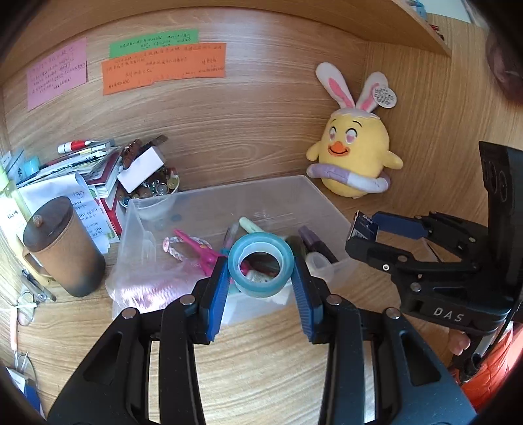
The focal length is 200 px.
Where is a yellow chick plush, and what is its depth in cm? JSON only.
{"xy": [351, 152], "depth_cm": 31.9}
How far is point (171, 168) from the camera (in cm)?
31.3
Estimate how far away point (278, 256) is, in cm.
12.2
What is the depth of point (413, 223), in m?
0.14
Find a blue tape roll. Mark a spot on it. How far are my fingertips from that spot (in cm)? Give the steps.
Where the fingertips would meet: pixel (261, 263), depth: about 13.1 cm
Blue tape roll: pixel (253, 242), depth: about 12.1 cm
Ahead = object depth - fingertip depth = 12.1 - 13.1 = -1.0 cm
Right of the fingertips: about -0.5 cm
Down from the fingertips: about -1.6 cm
Straight-line distance = sqrt(ahead^2 + right^2 + down^2) = sqrt((-1.0)^2 + (-0.5)^2 + (-1.6)^2) = 2.0 cm
